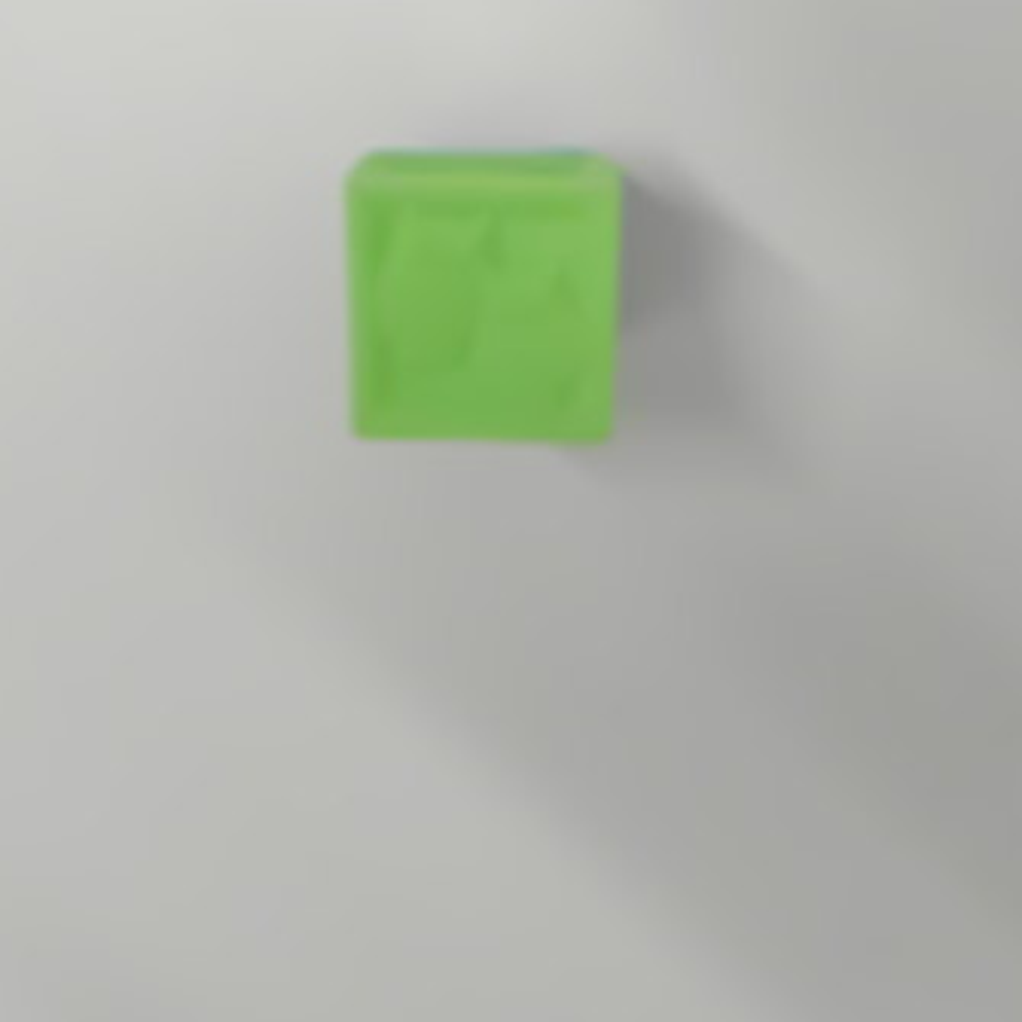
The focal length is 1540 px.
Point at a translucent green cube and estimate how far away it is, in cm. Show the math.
Pixel: (483, 254)
Endpoints: (352, 297), (617, 297)
Span in the image = 617 − 352 = 265 px
Actual span ≈ 5.3 cm
Distance from the camera = focal length × actual span / span in the image = 1540 × 5.3 / 265 = 30.8 cm
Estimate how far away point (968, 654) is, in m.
0.442
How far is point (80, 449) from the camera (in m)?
0.424
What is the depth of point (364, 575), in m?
0.434
